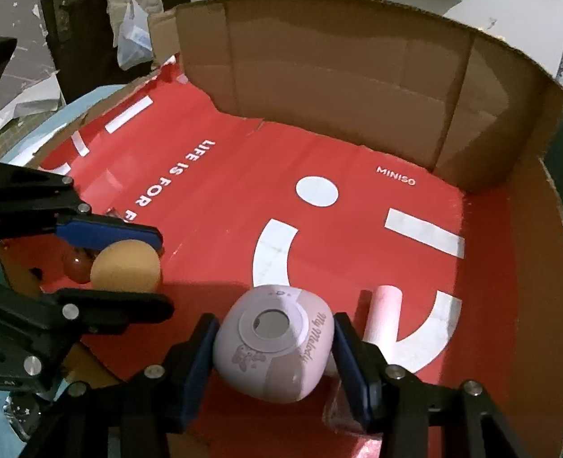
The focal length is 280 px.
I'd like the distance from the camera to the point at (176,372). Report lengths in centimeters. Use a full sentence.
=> The point at (176,372) lies at roughly 7.4 centimetres from the camera.
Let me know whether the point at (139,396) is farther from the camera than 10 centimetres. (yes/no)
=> no
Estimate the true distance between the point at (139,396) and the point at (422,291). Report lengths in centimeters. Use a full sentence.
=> The segment joining the point at (139,396) and the point at (422,291) has a length of 15.9 centimetres.
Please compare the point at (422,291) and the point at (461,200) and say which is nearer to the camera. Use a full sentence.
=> Of the point at (461,200) and the point at (422,291), the one nearer the lens is the point at (422,291).
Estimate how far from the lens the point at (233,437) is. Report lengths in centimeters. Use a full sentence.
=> The point at (233,437) lies at roughly 9.8 centimetres from the camera.
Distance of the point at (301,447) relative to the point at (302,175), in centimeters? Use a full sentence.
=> In the real scene, the point at (302,175) and the point at (301,447) are separated by 18.6 centimetres, point to point.
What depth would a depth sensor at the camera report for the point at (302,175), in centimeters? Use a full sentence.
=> From the lens, the point at (302,175) is about 21.6 centimetres away.
